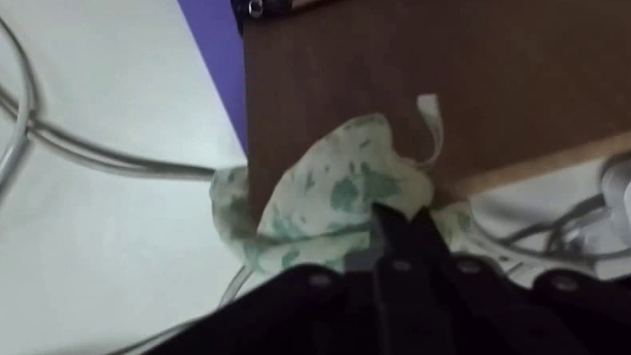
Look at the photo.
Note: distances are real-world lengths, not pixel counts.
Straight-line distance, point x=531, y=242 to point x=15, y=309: 19 inches.
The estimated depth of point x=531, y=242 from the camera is 20 inches.
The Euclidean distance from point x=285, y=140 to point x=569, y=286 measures 7 inches.
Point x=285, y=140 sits 11 inches from the camera.
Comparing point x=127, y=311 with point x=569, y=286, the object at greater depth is point x=127, y=311.
